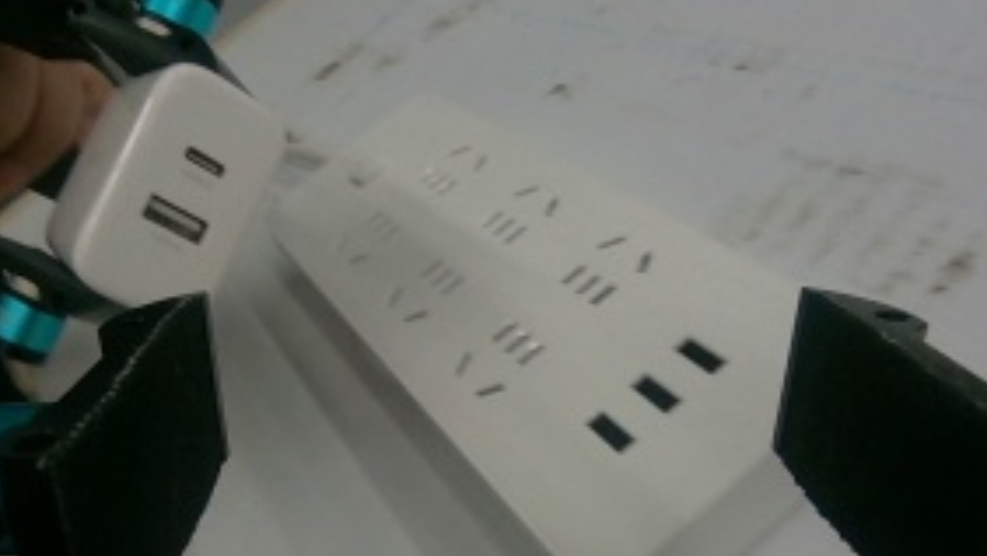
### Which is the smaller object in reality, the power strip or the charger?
the charger

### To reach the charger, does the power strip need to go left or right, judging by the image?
left

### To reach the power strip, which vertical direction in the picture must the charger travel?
down

